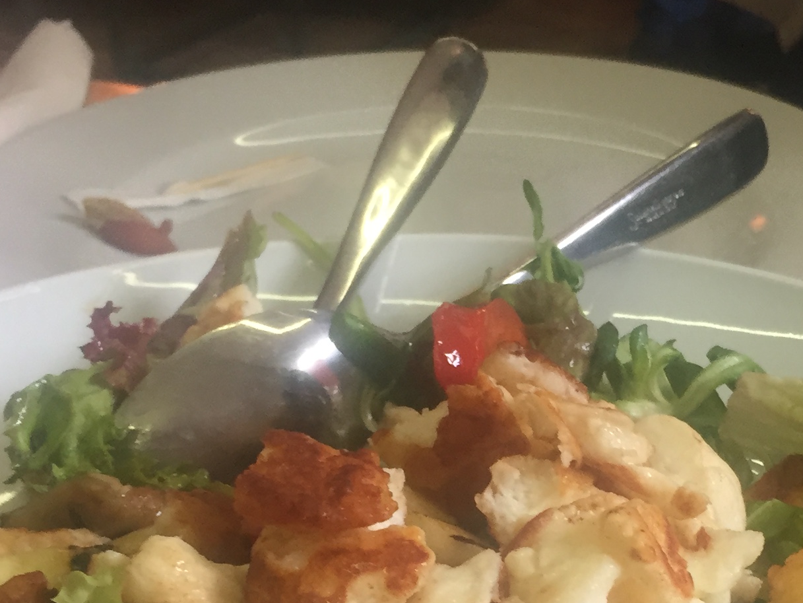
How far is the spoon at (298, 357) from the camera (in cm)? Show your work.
Opposite edges: (482, 53), (136, 451)
Actual size across the line of sight: about 12.4 cm
Apparent size = sqrt((482 - 136)^2 + (451 - 53)^2) = 527 px
Focal length: about 1800 px
Depth = focal length * actual size / apparent size = 1800 * 12.4 / 527 = 42.4 cm
